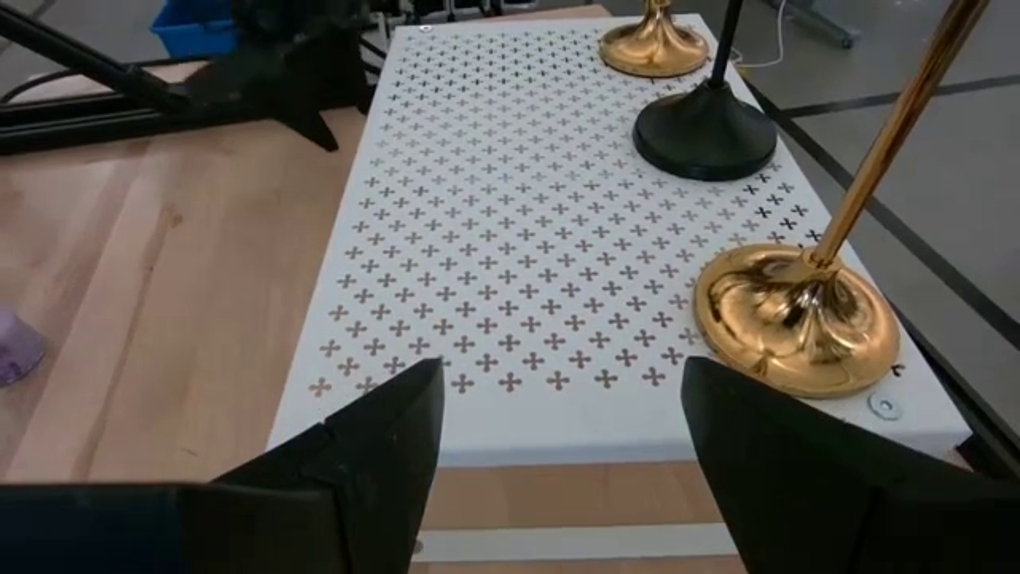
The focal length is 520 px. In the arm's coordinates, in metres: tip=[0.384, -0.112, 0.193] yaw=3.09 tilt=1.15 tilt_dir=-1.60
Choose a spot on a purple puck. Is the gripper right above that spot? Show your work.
Purple puck: at (23, 345)
Spot straight below the gripper: (559, 491)
Error right in the image ≈ -0.349 m
Error up in the image ≈ 0.150 m
Image right, in the arm's axes = (cos(yaw), sin(yaw)) = (cos(3.09), sin(3.09)) = (-0.999, 0.052)
Image up, in the arm's axes = (-sin(yaw), cos(yaw)) = (-0.052, -0.999)
Move = error right × image right + error up × image up = -0.349 × (-0.999, 0.052) + 0.150 × (-0.052, -0.999) = (0.341, -0.168) m
Goal = tip + move = (0.384, -0.112) + (0.341, -0.168) = (0.725, -0.280) m
Length of the move = √(0.341² + (-0.168)²) = 0.380 m
Lined up (within 0.02 m)? 0.380 ≥ 0.02, so no
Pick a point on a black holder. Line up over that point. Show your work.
Black holder: at (703, 134)
Spot straight below the gripper: (559, 491)
Error right in the image ≈ 0.075 m
Error up in the image ≈ 0.157 m
Image right, in the arm's axes = (cos(yaw), sin(yaw)) = (cos(3.09), sin(3.09)) = (-0.999, 0.052)
Image up, in the arm's axes = (-sin(yaw), cos(yaw)) = (-0.052, -0.999)
Move = error right × image right + error up × image up = 0.075 × (-0.999, 0.052) + 0.157 × (-0.052, -0.999) = (-0.083, -0.153) m
Goal = tip + move = (0.384, -0.112) + (-0.083, -0.153) = (0.301, -0.265) m
Length of the move = √((-0.083)² + (-0.153)²) = 0.174 m
Lined up to begin with (within 0.02 m)? 0.174 ≥ 0.02, so no
